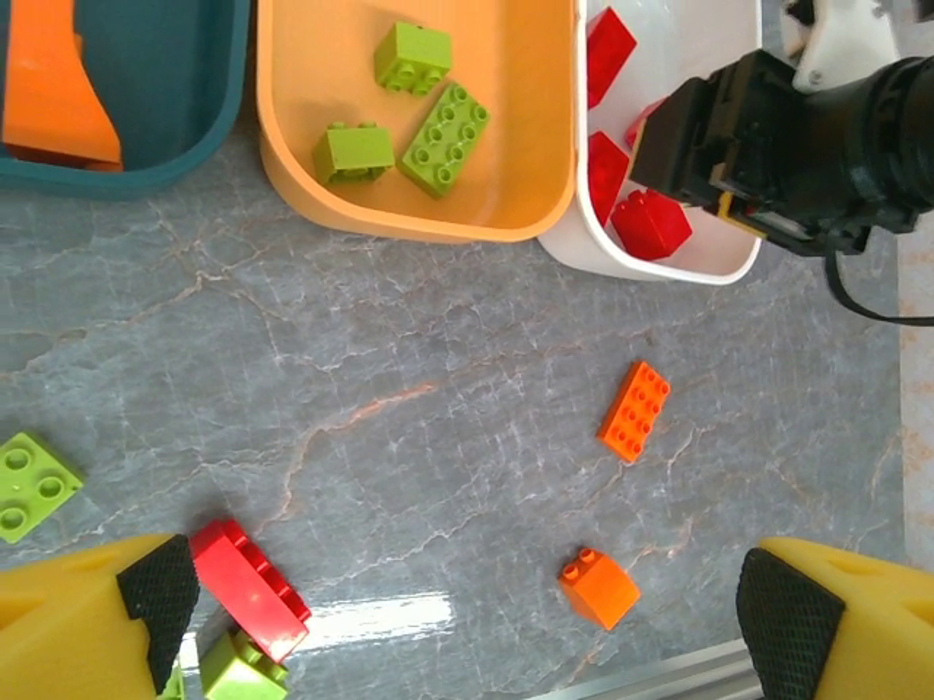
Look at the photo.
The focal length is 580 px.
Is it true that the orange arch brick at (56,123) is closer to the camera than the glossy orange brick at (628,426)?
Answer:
yes
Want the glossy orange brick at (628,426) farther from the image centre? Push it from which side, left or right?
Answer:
left
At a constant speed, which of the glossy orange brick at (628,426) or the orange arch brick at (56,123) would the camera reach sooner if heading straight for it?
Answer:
the orange arch brick
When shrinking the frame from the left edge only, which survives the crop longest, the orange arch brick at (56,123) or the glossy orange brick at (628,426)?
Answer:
the glossy orange brick
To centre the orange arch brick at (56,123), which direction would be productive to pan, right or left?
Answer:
left
